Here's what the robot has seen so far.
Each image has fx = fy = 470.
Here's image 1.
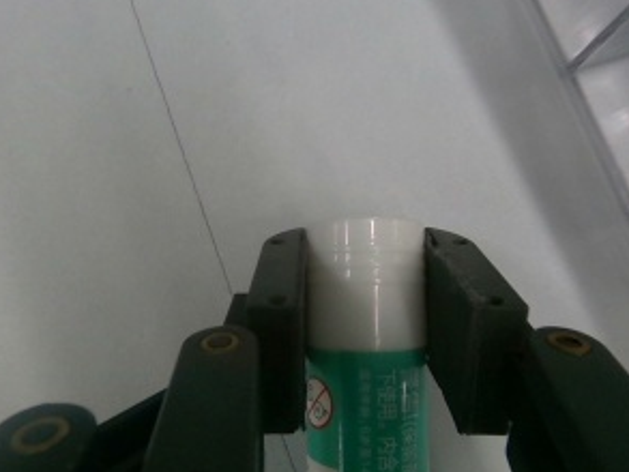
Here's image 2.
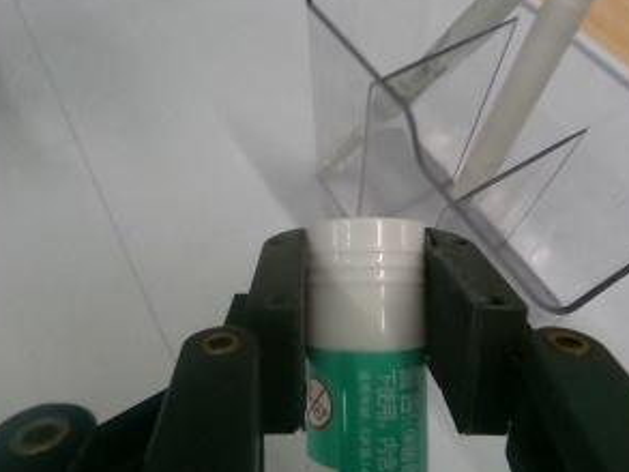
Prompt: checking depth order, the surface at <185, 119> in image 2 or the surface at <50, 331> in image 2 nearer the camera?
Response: surface at <50, 331> in image 2

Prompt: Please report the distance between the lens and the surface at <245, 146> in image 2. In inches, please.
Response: 10.0

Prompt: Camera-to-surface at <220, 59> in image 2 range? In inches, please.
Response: 11.3

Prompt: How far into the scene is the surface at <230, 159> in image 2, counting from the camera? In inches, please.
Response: 9.9

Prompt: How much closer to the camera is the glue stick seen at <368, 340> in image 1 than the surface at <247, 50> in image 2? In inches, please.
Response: 8.5

